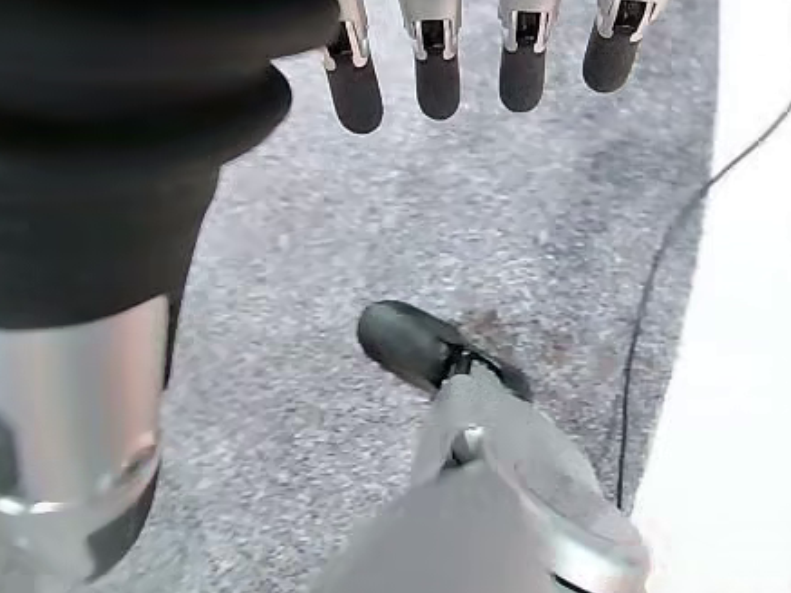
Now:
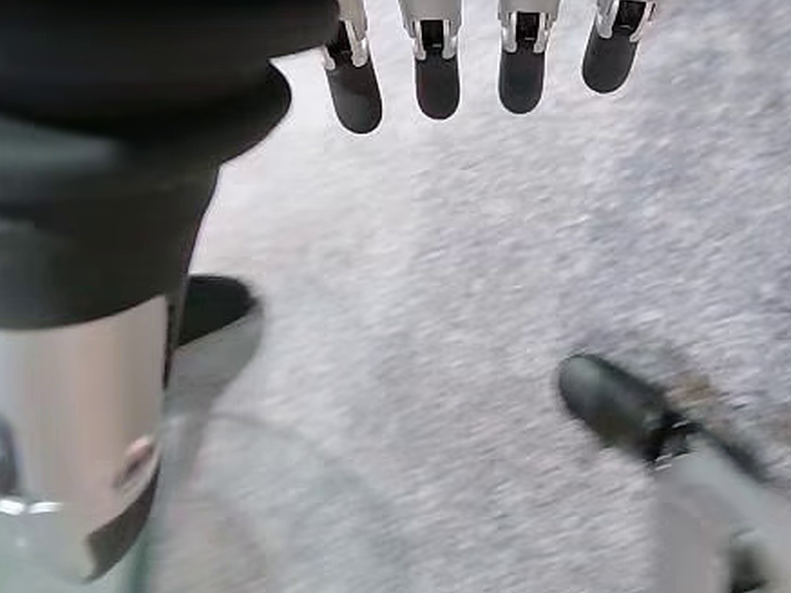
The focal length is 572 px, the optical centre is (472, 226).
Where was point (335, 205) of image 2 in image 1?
hidden
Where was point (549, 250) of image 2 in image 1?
[359, 204]
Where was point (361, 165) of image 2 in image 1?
hidden
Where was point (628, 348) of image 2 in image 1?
[429, 291]
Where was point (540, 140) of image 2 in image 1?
hidden
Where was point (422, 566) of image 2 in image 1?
[217, 521]
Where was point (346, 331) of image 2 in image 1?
hidden
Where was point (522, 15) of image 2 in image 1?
on the gripper
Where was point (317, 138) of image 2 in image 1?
hidden
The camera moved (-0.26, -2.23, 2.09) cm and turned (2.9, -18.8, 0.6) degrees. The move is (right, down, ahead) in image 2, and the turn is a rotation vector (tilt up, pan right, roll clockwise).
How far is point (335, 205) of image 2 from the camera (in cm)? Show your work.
Match in image 1: hidden, so can't triangulate
Depth ≈ 72.4 cm
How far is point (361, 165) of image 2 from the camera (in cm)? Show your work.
Match in image 1: hidden, so can't triangulate
Depth ≈ 72.8 cm
